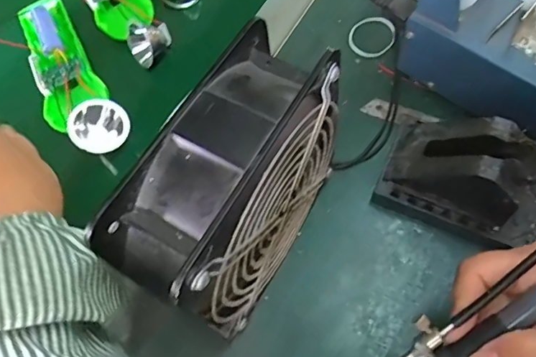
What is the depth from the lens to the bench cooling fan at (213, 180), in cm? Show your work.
Edges: (337, 50), (182, 308)
Physical span across the view ≈ 18.3 cm
Span in the image = √((337 - 182)² + (308 - 50)²) = 301 px
Focal length ≈ 470 px
Distance = focal length · physical span / span in the image = 470 · 18.3 / 301 = 28.6 cm
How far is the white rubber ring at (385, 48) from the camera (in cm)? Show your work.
Edges: (347, 38), (395, 38)
Physical span across the view ≈ 4.4 cm
Span in the image = 395 - 347 = 48 px
Distance = focal length · physical span / span in the image = 470 · 4.4 / 48 = 43.1 cm
